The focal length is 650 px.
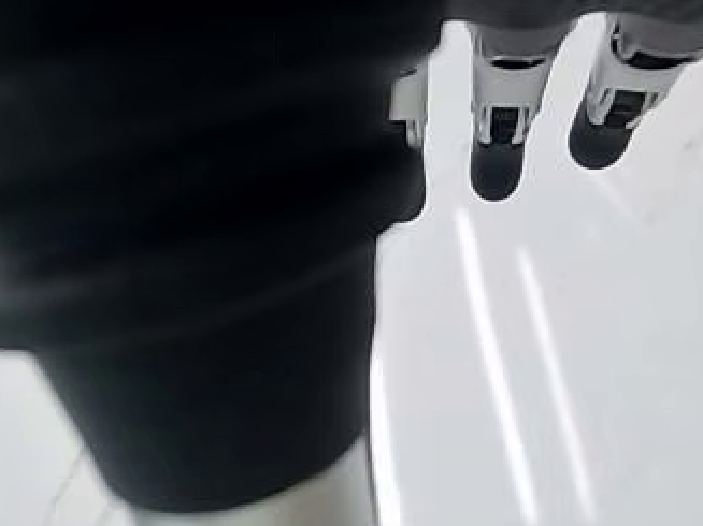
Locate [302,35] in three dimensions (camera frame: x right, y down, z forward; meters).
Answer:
(-0.004, -0.018, 0.054)

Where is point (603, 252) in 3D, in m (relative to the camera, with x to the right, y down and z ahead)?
(0.237, -0.009, 0.616)

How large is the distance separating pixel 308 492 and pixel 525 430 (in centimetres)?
59.6

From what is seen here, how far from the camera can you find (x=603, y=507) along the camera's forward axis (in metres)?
0.569

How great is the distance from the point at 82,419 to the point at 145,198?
1.00 inches

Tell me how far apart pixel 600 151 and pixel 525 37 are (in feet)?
0.177

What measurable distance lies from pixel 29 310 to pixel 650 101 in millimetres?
131

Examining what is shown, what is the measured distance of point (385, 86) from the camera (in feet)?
0.201

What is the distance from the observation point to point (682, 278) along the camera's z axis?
0.576 m

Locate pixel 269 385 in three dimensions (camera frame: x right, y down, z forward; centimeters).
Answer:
(-0.8, 1.2, 6.0)

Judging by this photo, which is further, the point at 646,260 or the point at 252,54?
the point at 646,260

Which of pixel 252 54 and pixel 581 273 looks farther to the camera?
pixel 581 273

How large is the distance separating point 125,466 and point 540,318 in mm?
607

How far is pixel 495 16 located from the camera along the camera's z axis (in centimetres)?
10.0

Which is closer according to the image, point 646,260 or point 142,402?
point 142,402

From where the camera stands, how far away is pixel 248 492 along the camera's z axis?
62 millimetres

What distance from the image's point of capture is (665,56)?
0.119 metres

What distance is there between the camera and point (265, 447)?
0.201ft

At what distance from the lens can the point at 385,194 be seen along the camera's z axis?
0.063m

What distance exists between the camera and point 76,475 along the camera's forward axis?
0.911 metres
